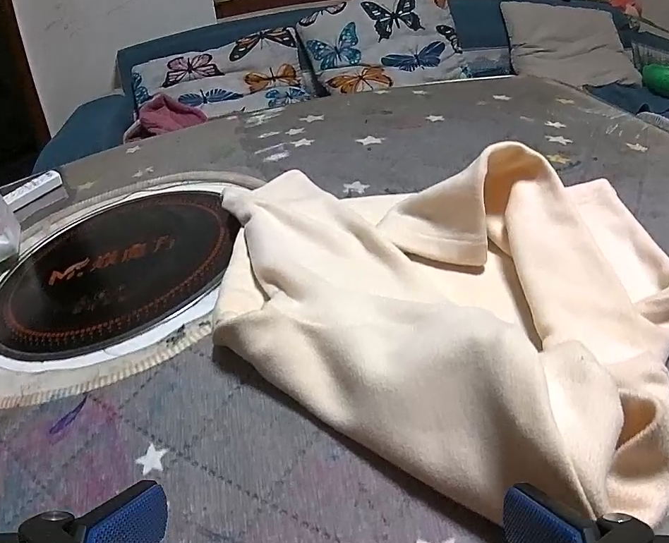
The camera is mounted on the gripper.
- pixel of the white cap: White cap not visible.
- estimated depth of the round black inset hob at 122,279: 38 cm.
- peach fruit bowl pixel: Not found.
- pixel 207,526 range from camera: 19 cm.
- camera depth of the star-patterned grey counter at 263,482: 21 cm.
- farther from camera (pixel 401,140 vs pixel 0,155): Pixel 0,155.
